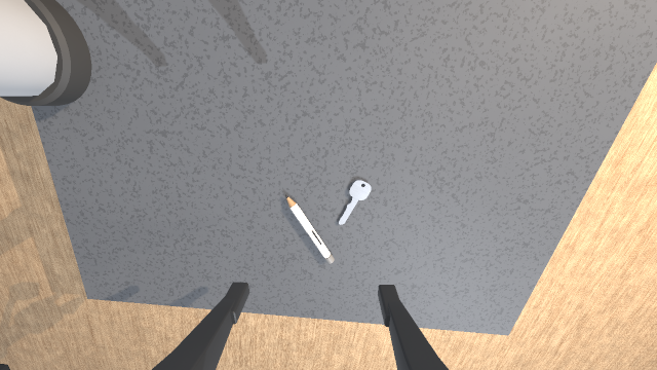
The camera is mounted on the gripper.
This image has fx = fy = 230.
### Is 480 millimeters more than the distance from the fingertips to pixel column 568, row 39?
yes

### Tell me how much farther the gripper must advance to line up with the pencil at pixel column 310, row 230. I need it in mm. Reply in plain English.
The remaining forward travel before the fingers are even with the pencil at pixel column 310, row 230 is 114 millimeters.

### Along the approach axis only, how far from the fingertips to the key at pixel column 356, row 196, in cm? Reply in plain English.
Counting only the direction the gripper points, the key at pixel column 356, row 196 is ahead of the jaw tips by 12.1 centimeters.

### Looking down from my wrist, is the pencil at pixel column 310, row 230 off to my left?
yes

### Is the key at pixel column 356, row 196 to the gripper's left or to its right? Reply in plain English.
To grasp the key at pixel column 356, row 196, the jaws have to slide right.

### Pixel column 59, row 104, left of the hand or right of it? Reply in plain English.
Pixel column 59, row 104 lies to the gripper's left.

